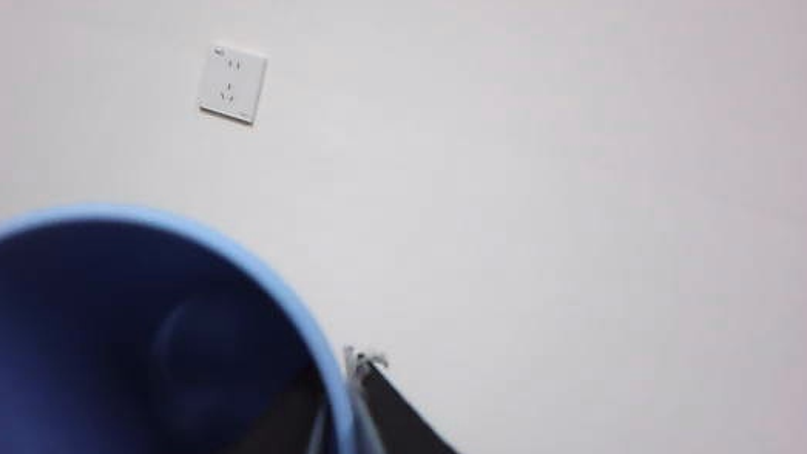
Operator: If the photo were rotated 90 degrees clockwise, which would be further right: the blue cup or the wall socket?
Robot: the wall socket
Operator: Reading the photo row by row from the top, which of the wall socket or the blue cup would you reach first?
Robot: the wall socket
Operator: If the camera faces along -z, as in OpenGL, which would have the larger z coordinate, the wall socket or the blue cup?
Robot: the blue cup
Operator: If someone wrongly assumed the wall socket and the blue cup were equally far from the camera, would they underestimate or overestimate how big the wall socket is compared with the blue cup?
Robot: underestimate
